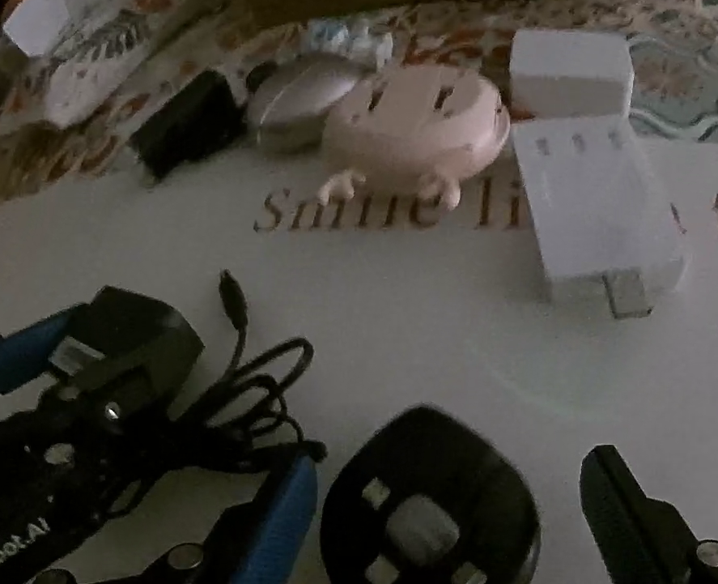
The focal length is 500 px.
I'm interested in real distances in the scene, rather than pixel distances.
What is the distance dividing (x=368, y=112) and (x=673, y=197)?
0.390 ft

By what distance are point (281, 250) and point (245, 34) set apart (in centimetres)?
23.6

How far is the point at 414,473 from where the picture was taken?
11.0 cm

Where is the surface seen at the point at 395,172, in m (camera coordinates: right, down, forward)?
(0.011, -0.039, 0.162)

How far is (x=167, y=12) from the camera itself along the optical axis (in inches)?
14.46

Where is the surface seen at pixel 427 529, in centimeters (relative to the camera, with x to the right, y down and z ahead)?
(1.4, 5.2, 10.1)

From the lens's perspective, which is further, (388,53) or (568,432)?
(388,53)

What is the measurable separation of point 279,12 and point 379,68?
0.389 ft

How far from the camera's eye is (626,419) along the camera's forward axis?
124mm

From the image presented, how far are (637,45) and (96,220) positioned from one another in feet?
1.032

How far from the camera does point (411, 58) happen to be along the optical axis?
0.829 ft

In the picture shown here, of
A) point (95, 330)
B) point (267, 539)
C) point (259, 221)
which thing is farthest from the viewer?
point (259, 221)

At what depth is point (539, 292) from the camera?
15.5 centimetres

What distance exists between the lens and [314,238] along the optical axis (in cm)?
19.6

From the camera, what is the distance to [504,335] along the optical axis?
15.0cm

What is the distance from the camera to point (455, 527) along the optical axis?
0.327 feet

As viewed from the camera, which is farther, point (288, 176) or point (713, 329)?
point (288, 176)

